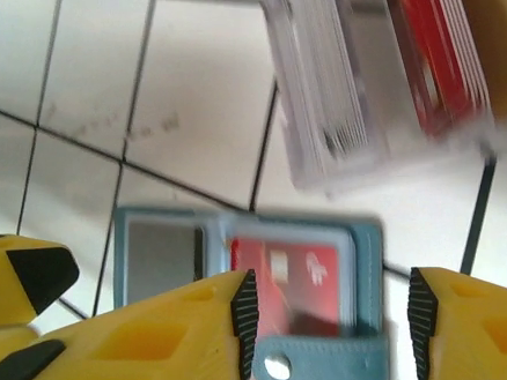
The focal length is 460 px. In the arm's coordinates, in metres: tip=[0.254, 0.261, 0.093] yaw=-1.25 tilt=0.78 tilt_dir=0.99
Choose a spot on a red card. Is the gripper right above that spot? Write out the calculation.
Red card: pixel (295, 273)
Where the gripper would land: (455, 242)
Gap right in the image ≈ -0.063 m
Gap up in the image ≈ -0.014 m
Image right, in the arm's axes = (cos(yaw), sin(yaw)) = (cos(-1.25), sin(-1.25)) = (0.315, -0.949)
Image up, in the arm's axes = (-sin(yaw), cos(yaw)) = (0.949, 0.315)
Move = gap right × image right + gap up × image up = -0.063 × (0.315, -0.949) + (-0.014) × (0.949, 0.315) = (-0.033, 0.055) m
Target = tip + move = (0.254, 0.261) + (-0.033, 0.055) = (0.221, 0.316) m
Distance to move = √((-0.033)² + 0.055²) = 0.064 m
Lined up (within 0.02 m)? 0.064 ≥ 0.02, so no
